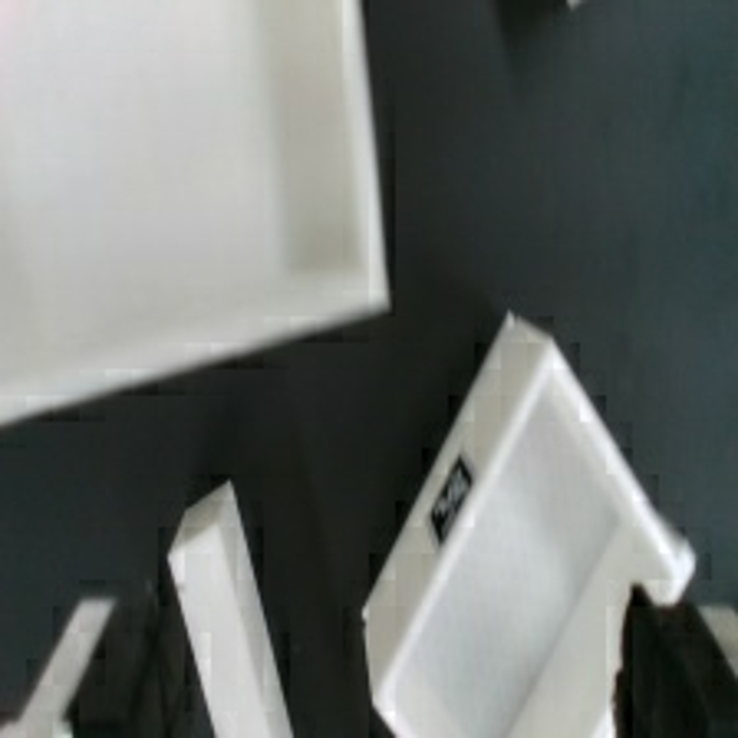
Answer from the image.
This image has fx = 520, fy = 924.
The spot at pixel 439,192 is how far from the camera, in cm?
22.8 cm or so.
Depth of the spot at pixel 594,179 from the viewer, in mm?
I'd say 235 mm.
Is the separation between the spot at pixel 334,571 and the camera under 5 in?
No
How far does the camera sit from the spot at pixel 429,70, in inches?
It's roughly 8.8 in from the lens.
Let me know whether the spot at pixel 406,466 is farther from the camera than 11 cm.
Yes
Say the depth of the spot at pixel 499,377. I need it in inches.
About 8.7 in.
